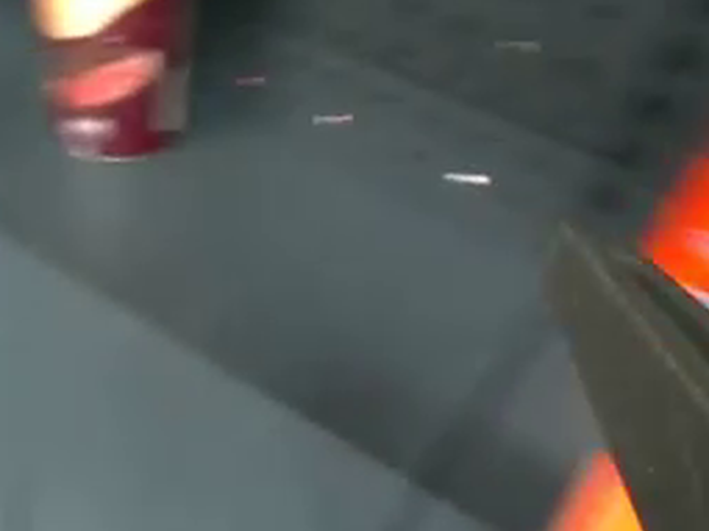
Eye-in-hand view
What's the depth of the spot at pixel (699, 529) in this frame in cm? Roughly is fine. 10 cm
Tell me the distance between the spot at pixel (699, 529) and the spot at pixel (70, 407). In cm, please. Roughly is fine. 28 cm
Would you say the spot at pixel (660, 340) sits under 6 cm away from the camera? No
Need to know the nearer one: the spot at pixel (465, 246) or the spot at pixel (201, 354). The spot at pixel (201, 354)
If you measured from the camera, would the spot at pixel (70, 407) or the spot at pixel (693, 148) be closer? The spot at pixel (70, 407)
